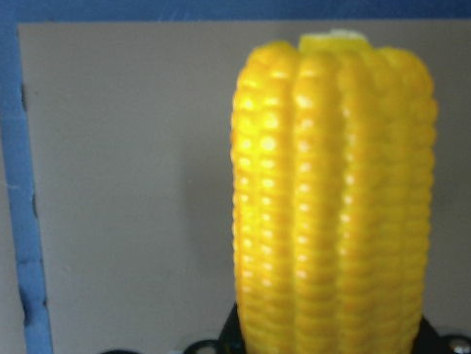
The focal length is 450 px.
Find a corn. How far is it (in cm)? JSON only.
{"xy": [335, 115], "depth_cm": 8.1}
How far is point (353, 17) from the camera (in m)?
0.155
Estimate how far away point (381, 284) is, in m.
0.091
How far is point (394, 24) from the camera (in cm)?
15.6
